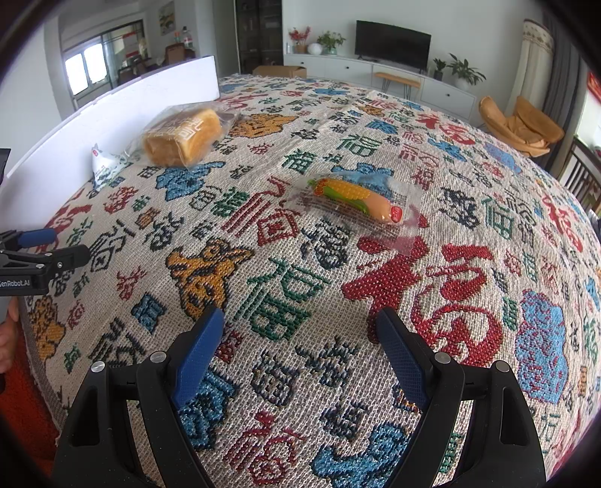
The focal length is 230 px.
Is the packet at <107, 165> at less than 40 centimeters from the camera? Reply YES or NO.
YES
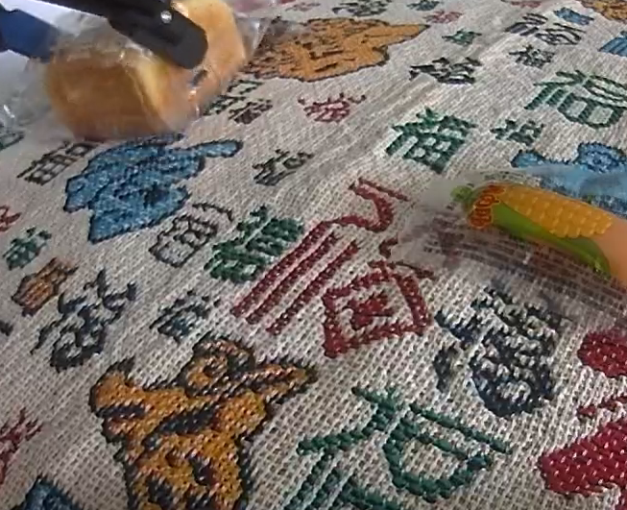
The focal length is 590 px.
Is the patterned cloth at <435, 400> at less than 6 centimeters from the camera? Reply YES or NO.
NO
